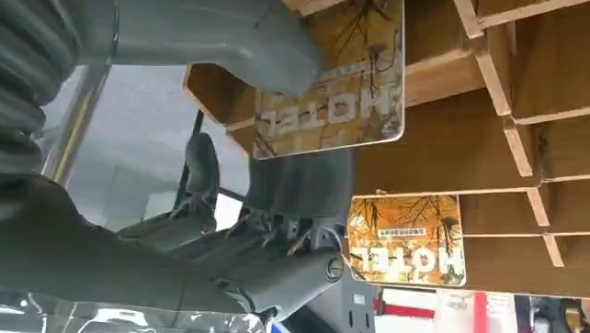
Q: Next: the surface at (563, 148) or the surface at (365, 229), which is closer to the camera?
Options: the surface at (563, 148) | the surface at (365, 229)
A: the surface at (563, 148)
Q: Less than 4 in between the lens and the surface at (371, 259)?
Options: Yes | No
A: No
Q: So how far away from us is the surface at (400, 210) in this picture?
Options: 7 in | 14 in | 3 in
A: 7 in
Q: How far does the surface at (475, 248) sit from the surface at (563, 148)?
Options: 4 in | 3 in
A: 3 in
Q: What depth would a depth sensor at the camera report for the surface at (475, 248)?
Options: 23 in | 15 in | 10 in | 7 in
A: 7 in
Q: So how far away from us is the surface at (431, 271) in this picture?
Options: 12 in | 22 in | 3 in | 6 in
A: 6 in
